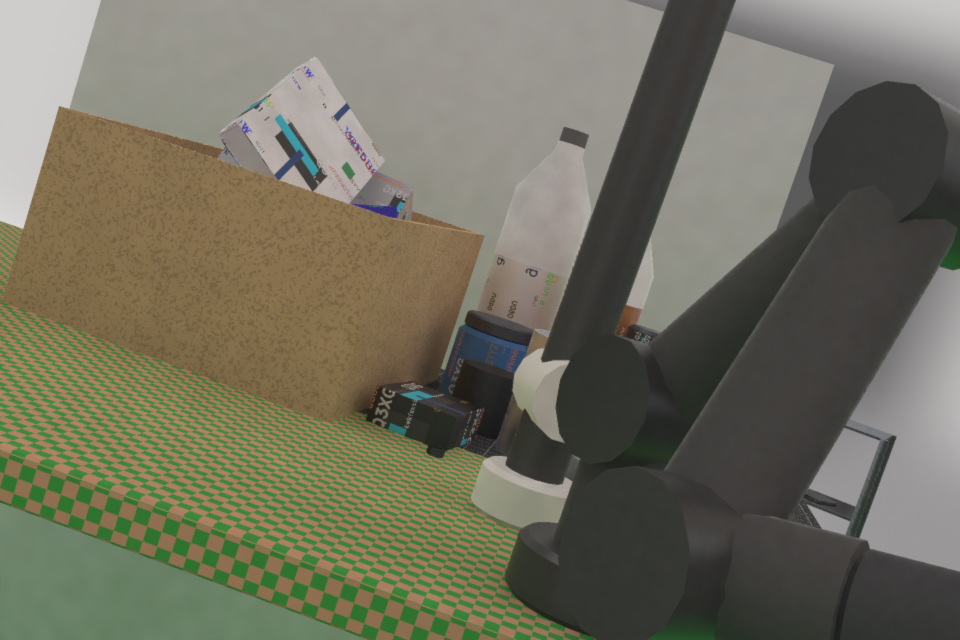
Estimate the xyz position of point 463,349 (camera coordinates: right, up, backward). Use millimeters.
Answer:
(-17, -30, -1227)

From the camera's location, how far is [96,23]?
1.75 meters

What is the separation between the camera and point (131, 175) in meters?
0.98

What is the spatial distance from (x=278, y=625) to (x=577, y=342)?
3.596ft

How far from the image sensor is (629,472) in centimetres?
49.0

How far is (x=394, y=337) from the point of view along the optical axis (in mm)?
1079

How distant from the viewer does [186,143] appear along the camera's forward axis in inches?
48.16

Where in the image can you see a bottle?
[540, 238]

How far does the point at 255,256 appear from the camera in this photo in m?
0.97

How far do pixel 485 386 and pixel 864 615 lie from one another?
26.59 inches

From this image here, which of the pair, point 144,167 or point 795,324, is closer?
point 795,324

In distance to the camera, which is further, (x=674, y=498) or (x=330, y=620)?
(x=330, y=620)

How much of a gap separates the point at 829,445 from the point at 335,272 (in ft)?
1.70

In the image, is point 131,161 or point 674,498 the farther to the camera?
point 131,161

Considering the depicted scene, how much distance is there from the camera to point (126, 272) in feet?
3.24

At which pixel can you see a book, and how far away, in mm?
[305,136], 1132 mm

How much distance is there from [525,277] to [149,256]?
0.46 meters

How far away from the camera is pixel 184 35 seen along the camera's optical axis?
173.0 cm

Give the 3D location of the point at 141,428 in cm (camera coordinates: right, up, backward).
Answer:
(-21.6, -6.9, -77.0)
